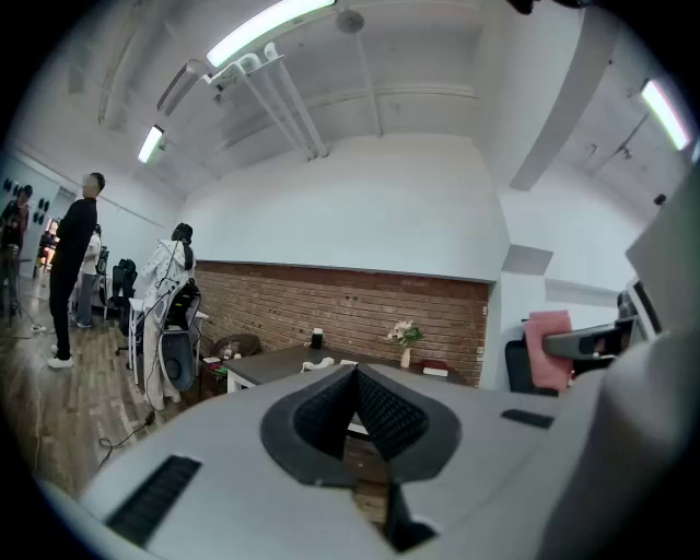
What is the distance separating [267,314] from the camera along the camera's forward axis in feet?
5.086

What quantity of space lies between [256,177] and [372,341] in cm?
259.7

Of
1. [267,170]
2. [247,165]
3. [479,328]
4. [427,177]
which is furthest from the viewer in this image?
[247,165]

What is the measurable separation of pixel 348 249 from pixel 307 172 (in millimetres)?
1158

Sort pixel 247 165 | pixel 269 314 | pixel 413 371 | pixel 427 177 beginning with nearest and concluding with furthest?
pixel 413 371 → pixel 427 177 → pixel 269 314 → pixel 247 165

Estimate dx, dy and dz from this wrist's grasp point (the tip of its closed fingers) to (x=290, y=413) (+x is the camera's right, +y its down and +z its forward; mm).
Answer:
(-33, -1, -58)

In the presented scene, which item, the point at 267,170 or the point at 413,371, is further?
the point at 267,170

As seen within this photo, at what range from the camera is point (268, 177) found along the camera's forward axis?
1.843 meters

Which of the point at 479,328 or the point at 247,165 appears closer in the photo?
the point at 479,328

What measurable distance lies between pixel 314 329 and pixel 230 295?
132.0 cm

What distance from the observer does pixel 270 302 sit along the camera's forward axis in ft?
5.148

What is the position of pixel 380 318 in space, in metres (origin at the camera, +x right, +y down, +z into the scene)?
(0.213, 0.297, 1.271)

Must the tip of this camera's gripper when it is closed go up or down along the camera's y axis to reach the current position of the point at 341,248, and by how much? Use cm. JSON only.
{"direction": "up", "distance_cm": 32.1}

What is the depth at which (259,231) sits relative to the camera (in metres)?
1.646

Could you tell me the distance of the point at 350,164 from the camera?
1508 millimetres

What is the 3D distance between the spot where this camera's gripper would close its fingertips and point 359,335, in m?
1.233

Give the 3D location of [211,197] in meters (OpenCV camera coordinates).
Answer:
(-2.601, -1.549, 2.278)

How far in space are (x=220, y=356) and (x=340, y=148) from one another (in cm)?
261.1

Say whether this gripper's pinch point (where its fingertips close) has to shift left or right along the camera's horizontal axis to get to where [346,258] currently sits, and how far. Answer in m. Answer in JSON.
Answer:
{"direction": "left", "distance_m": 0.063}

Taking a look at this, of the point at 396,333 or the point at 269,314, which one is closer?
the point at 396,333

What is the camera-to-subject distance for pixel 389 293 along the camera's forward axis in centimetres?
129.3

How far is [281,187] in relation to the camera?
67.39 inches

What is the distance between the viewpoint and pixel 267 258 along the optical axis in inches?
60.19

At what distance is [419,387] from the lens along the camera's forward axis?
7.2 cm

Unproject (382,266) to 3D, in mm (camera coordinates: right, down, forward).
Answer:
(218, -113, 1211)

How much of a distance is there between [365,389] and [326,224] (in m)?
1.466

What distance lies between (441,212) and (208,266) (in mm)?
3044
